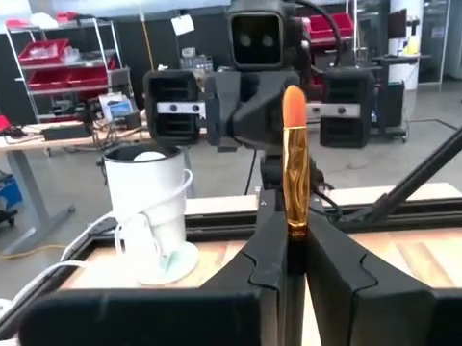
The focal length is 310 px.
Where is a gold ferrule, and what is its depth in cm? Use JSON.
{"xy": [295, 164], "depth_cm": 9.9}
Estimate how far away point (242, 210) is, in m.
0.614
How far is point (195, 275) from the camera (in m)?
0.470
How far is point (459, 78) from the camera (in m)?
5.212
